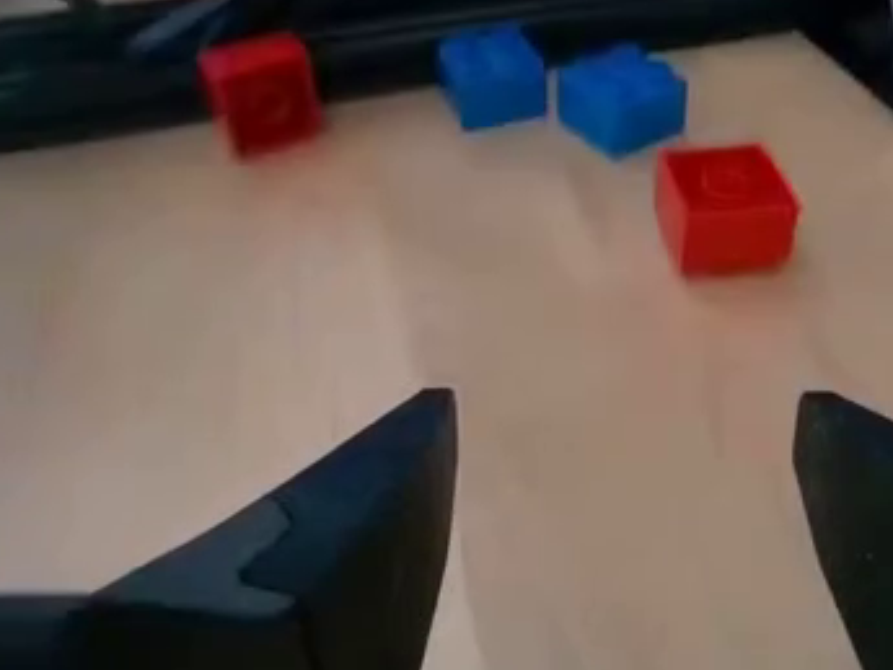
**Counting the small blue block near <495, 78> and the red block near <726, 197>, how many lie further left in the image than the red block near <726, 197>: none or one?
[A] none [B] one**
B

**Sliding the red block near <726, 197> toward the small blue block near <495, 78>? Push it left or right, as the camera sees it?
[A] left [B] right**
A

